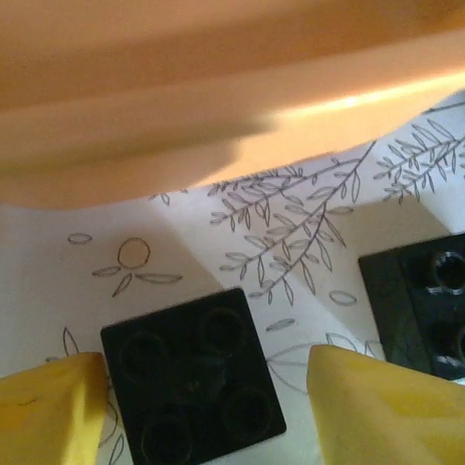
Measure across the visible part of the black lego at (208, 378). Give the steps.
Actual size: about 3.1 cm
Endpoints: (119, 405), (265, 361)
Apparent size = sqrt((265 - 119)^2 + (405 - 361)^2) = 152 px
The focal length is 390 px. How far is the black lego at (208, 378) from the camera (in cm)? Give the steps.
Distance = focal length * actual size / apparent size = 390 * 3.1 / 152 = 8.0 cm
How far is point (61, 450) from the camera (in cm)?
6.6
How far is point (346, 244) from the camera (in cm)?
10.8
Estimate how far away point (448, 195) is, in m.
0.114
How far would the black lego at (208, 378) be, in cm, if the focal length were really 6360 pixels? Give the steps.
Distance = focal length * actual size / apparent size = 6360 * 3.1 / 152 = 129.7 cm
